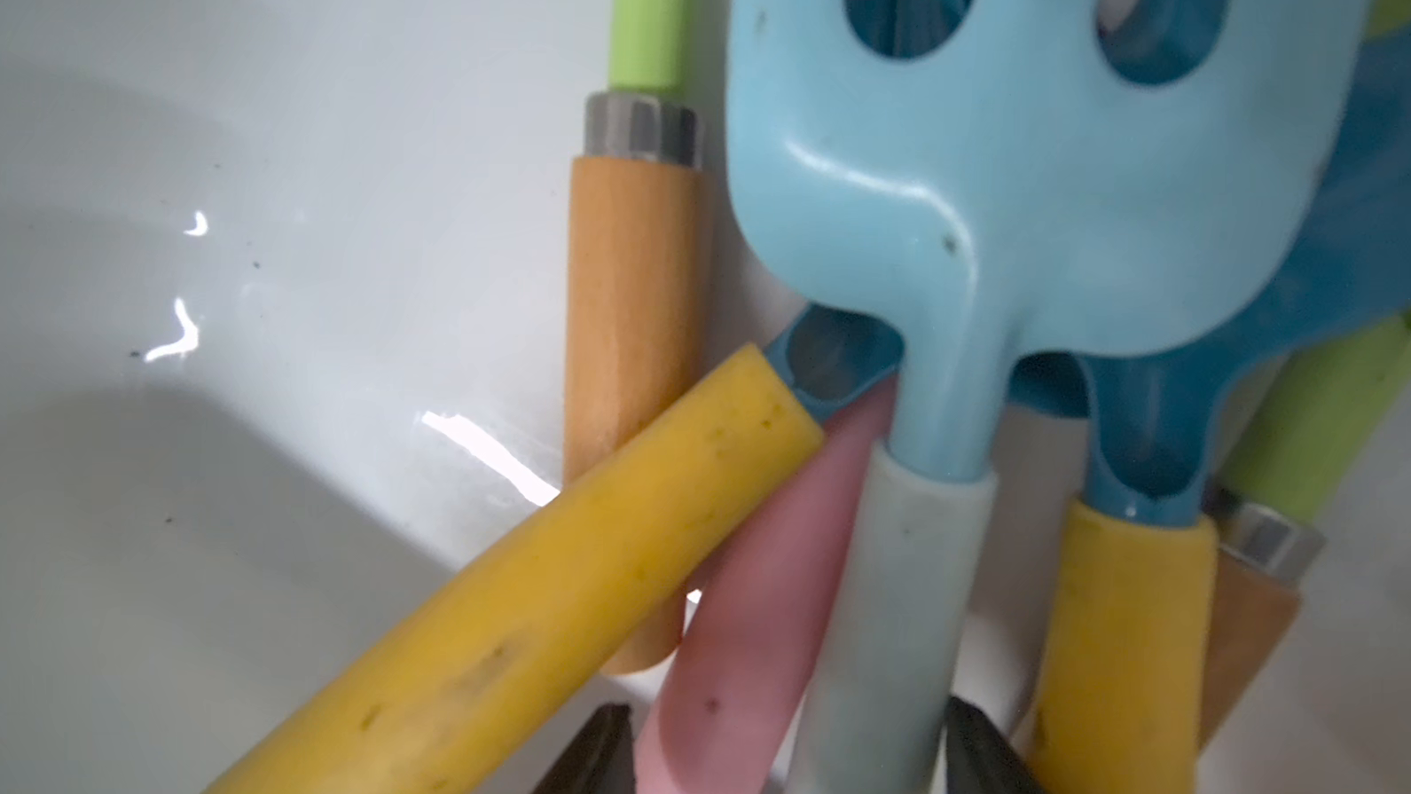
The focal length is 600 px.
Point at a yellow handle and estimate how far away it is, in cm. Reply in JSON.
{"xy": [337, 792], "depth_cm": 7.5}
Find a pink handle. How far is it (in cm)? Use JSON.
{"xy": [709, 741], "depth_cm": 10.0}
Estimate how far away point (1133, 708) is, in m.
0.077
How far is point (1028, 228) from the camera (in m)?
0.068
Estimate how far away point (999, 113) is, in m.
0.065
